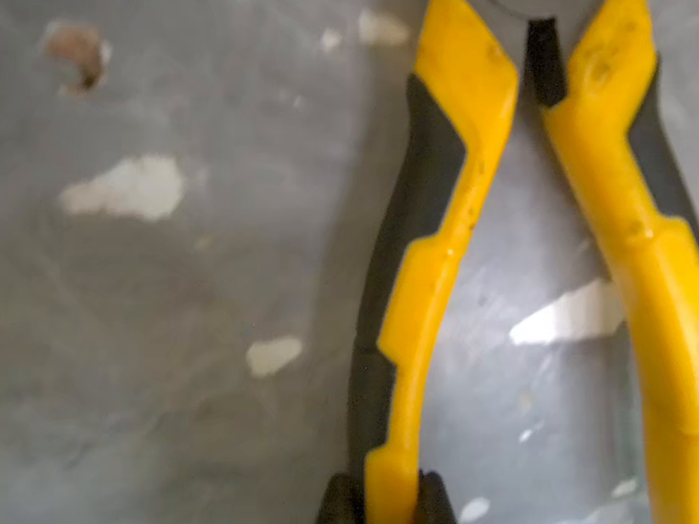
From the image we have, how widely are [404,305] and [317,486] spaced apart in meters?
0.047

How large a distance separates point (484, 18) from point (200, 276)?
2.45 inches

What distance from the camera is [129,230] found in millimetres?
83

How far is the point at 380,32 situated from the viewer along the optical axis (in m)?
0.080

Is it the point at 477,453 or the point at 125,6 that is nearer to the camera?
the point at 125,6

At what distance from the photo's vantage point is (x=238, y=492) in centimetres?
9.8

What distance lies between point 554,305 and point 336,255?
0.152 feet

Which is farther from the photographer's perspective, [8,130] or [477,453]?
[477,453]

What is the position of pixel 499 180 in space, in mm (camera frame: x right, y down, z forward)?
(29, -15, 88)

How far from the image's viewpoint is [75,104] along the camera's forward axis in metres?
0.078

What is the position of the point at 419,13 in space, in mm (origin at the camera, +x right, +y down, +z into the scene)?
(12, -41, 80)

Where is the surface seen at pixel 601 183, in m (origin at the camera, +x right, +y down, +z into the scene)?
(0.041, -0.012, 0.074)

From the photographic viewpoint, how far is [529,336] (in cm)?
9.7

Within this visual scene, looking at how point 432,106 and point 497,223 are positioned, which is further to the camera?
point 497,223

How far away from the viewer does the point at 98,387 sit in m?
0.090

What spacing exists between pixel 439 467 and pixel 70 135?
91 mm

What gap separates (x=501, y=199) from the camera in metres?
0.089

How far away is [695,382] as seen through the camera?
7.8cm

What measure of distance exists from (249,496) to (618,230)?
8.4cm

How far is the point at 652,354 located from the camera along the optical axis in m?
0.081

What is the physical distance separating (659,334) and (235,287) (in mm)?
74
